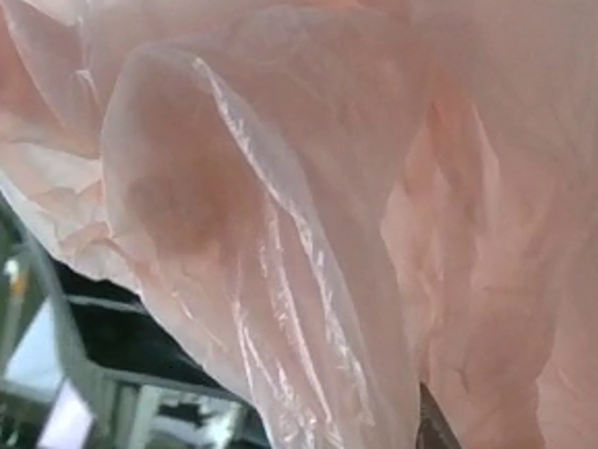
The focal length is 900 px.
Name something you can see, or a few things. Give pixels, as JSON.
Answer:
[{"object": "trash bag", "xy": [576, 83]}]

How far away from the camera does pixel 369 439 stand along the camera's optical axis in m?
0.102

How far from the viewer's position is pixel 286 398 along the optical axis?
11.0 cm

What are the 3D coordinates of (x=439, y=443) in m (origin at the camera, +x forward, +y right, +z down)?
(0.109, 0.018, 0.027)

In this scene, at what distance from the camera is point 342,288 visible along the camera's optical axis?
4.30 inches

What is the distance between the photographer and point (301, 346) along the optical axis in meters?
0.111

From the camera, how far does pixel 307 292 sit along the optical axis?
11.2 centimetres

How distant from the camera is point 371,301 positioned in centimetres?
11.0

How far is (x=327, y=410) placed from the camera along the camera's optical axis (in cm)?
10.6

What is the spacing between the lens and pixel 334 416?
0.105 meters
